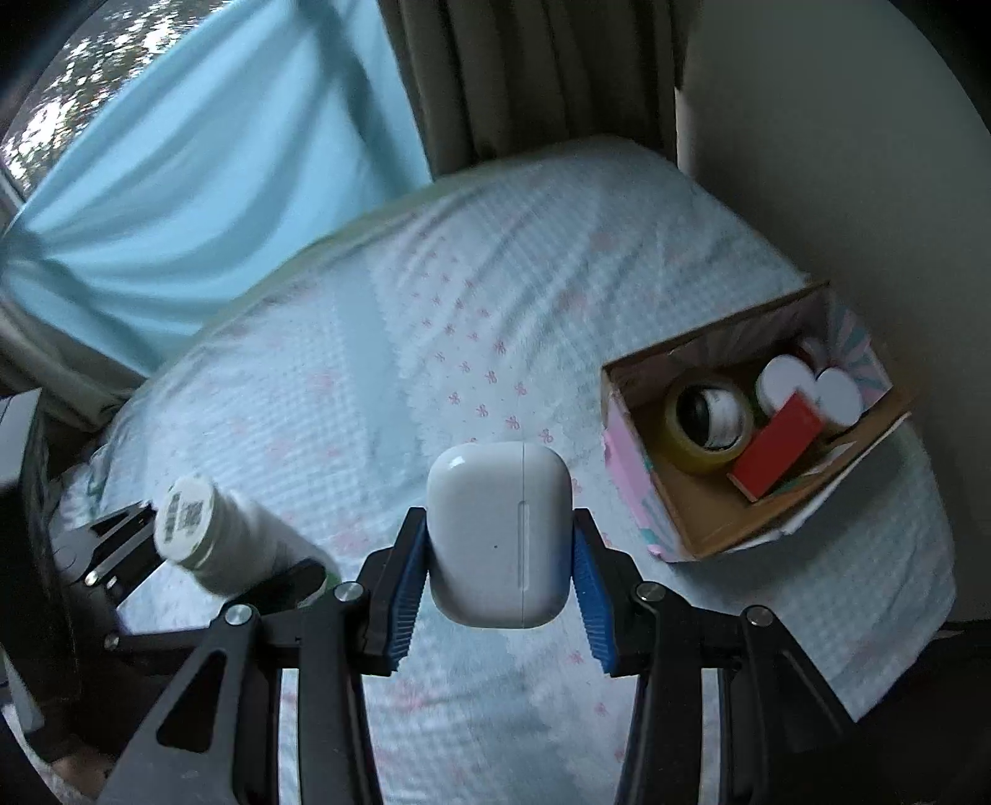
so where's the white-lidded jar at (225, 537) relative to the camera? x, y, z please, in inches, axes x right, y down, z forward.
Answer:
(-3.8, 1.6, 4.1)
